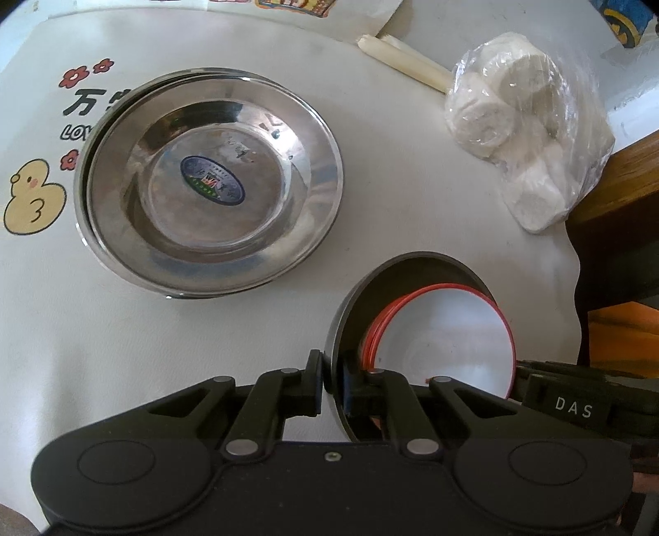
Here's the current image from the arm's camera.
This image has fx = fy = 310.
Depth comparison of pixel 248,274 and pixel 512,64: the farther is pixel 512,64.
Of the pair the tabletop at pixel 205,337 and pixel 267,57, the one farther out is pixel 267,57.
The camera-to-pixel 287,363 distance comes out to 7.4 inches.
